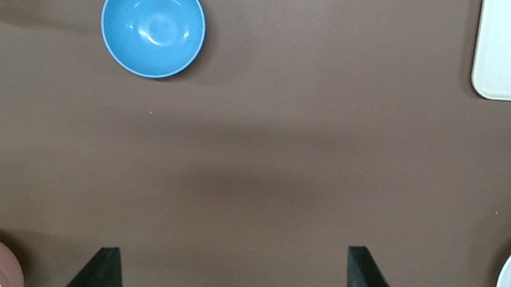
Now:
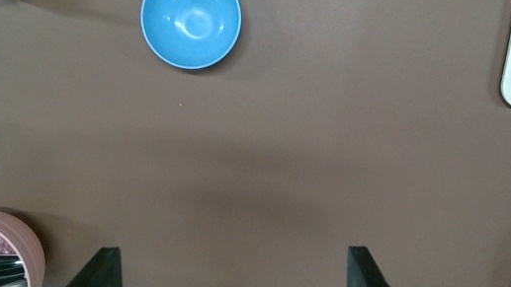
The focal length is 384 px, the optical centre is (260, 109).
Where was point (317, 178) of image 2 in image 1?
[294, 178]
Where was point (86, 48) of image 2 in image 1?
[49, 60]
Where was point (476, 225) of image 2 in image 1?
[453, 215]
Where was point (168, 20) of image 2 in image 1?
[131, 28]
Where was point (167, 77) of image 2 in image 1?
[135, 85]
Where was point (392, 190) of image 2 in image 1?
[369, 186]
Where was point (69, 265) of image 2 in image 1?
[50, 279]
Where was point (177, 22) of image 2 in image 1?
[140, 29]
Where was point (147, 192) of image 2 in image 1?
[123, 202]
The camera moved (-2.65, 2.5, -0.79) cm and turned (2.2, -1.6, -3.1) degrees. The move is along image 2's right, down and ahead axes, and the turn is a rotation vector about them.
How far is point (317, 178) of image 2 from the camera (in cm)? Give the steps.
Same point in image 1: (294, 178)
Lens distortion: small
With the camera's turn undone = (294, 178) rotated by (-2.2, 1.6, 3.1) degrees = (301, 196)
Disparity in y = 196 − 178 = 18 px
Pixels from centre = 196 − 109 = 87 px
Depth = (focal length × move down − pixels from centre × move ahead) / disparity = (384 × 2.5 − 87 × (-0.79)) / 18 = (960 − (-68.73)) / 18 = 1028.73 / 18 = 57.2 cm
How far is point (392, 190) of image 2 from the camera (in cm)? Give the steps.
Same point in image 1: (369, 186)
Lens distortion: small
With the camera's turn undone = (369, 186) rotated by (-2.2, 1.6, 3.1) degrees = (377, 208)
Disparity in y = 208 − 190 = 18 px
Pixels from centre = 208 − 109 = 99 px
Depth = (focal length × move down − pixels from centre × move ahead) / disparity = (384 × 2.5 − 99 × (-0.79)) / 18 = (960 − (-78.21)) / 18 = 1038.21 / 18 = 57.7 cm
